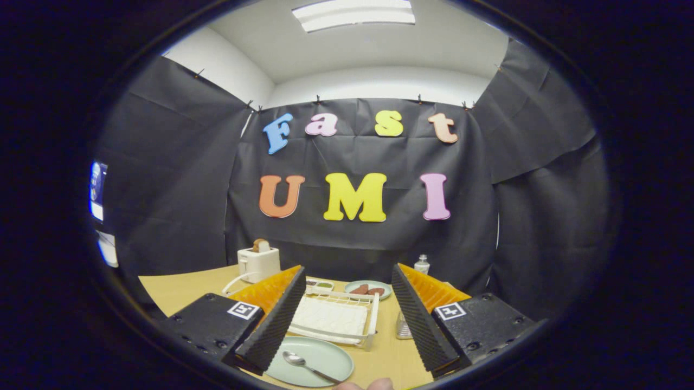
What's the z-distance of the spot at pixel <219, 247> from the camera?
The camera is 88.3 centimetres from the spot at pixel <219, 247>.
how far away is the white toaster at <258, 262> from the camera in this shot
It's about 60.7 centimetres away.
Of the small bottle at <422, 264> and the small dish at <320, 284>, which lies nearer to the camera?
The small bottle.
